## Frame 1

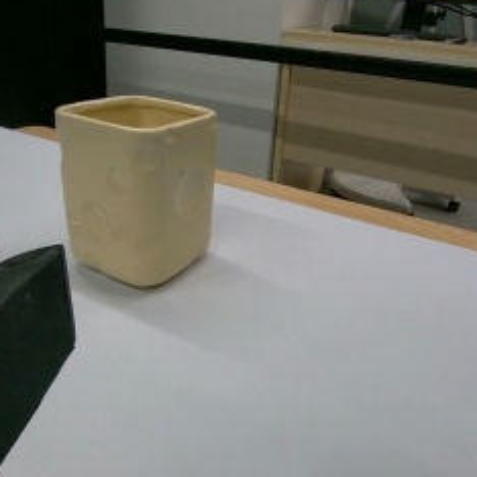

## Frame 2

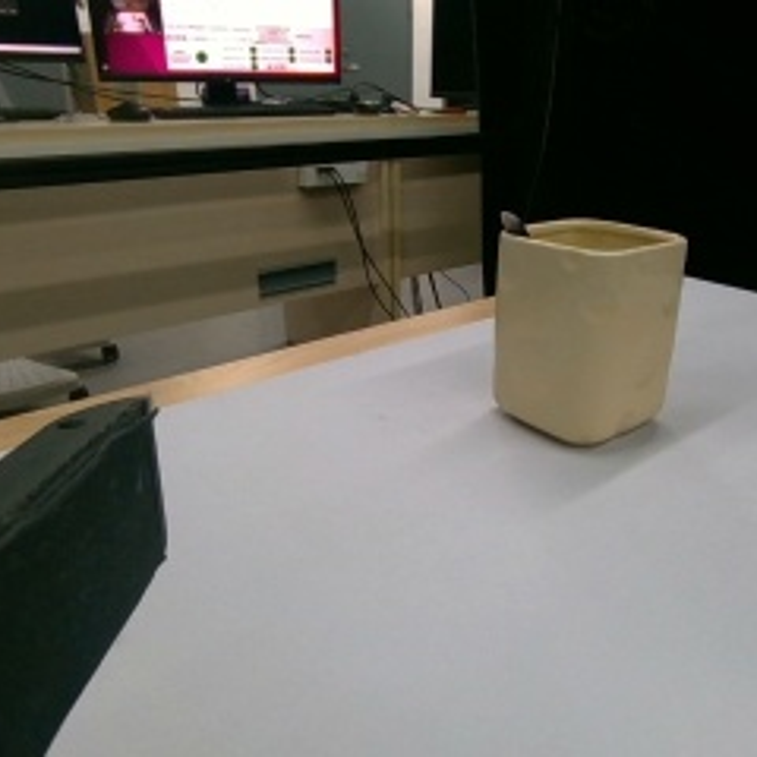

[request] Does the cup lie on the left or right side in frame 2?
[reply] right
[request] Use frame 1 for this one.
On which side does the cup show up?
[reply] left
